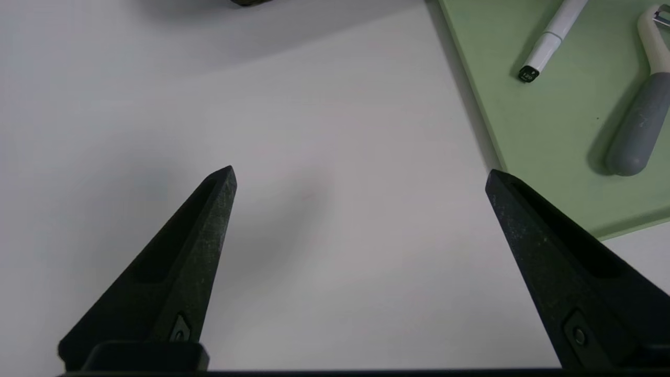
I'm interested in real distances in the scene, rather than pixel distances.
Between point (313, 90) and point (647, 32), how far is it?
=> About 26.6 centimetres.
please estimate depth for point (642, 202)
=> About 24.9 centimetres.
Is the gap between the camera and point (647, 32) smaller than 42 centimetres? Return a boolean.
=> True
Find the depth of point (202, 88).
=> About 28.3 centimetres.
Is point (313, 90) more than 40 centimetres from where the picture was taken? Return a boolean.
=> False
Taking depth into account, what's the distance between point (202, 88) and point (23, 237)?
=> About 18.8 centimetres.
